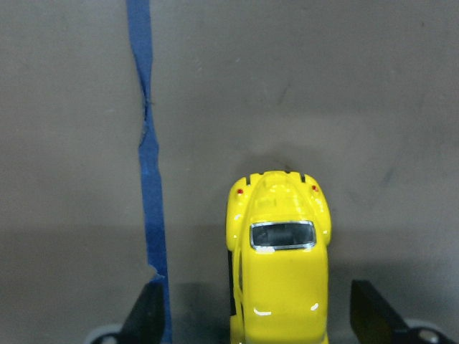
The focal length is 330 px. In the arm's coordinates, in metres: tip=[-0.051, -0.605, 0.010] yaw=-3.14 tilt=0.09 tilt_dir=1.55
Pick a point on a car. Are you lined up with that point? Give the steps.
Car: pixel (277, 213)
Going straight down, the gripper lands at: (256, 294)
Offset right in the picture ~ 0.008 m
Offset up in the picture ~ 0.045 m
Picture right, in the arm's axes = (cos(yaw), sin(yaw)) = (cos(-3.14), sin(-3.14)) = (-1.000, -0.002)
Picture up, in the arm's axes = (-sin(yaw), cos(yaw)) = (0.002, -1.000)
Move = offset right * picture right + offset up * picture up = 0.008 * (-1.000, -0.002) + 0.045 * (0.002, -1.000) = (-0.008, -0.045) m
Target = tip + move = (-0.051, -0.605) + (-0.008, -0.045) = (-0.059, -0.650) m
Length of the move = sqrt((-0.008)**2 + (-0.045)**2) = 0.046 m
Lined up (within 0.02 m)? 0.046 >= 0.02, so no
